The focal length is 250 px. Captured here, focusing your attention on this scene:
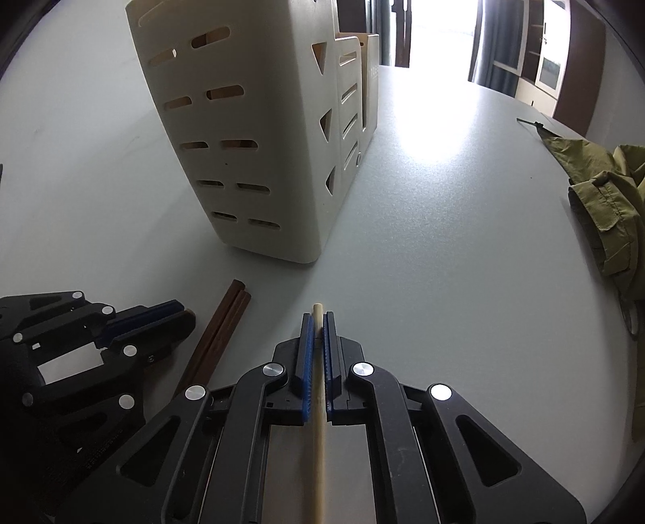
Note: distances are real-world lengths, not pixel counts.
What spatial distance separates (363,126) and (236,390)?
20.7 centimetres

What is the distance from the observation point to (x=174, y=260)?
16.3 cm

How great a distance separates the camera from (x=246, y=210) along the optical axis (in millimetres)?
121

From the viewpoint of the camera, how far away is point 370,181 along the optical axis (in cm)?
19.4

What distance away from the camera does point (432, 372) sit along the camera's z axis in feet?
0.357

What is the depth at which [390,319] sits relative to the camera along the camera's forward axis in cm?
12.8

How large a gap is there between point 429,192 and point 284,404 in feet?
0.605

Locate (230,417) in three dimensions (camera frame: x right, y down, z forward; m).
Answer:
(-0.025, 0.042, 0.055)

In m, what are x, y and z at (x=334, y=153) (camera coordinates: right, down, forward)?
(0.006, -0.059, 0.124)

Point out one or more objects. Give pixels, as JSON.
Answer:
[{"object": "smaller cream box", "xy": [366, 81]}]

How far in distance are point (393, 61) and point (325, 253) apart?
121.89 inches

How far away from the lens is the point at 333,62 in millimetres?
86

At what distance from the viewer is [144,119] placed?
1.499 feet

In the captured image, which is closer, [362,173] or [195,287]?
[195,287]

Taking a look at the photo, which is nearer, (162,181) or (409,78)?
(162,181)

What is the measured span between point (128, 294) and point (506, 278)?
276 mm

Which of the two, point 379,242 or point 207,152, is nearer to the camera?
point 207,152

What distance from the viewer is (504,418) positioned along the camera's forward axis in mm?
86
